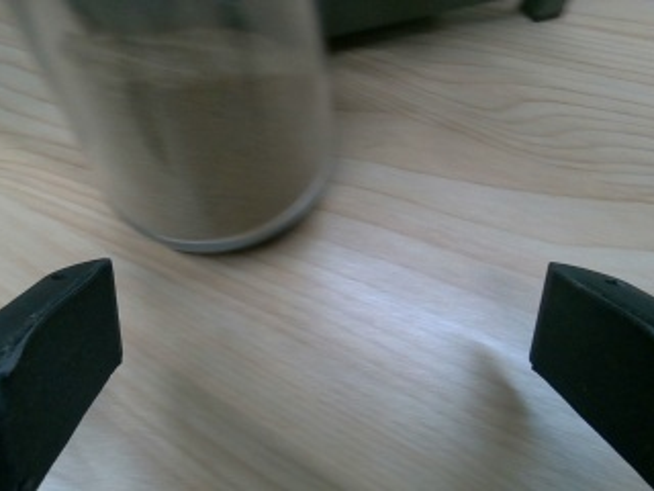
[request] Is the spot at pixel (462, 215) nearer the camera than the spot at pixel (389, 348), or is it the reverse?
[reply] spot at pixel (389, 348)
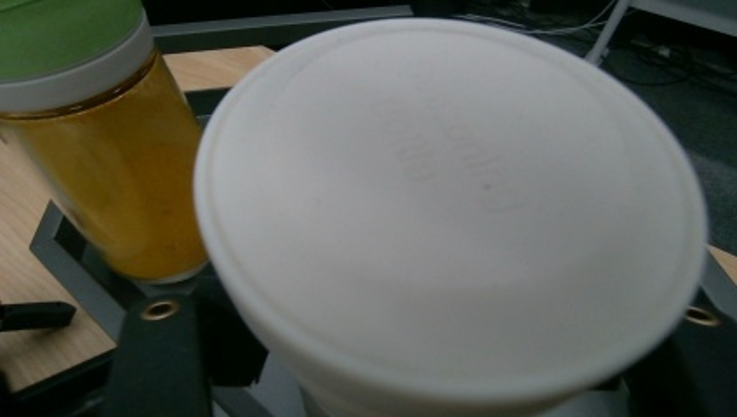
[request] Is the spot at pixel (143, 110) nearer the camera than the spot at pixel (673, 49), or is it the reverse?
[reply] spot at pixel (143, 110)
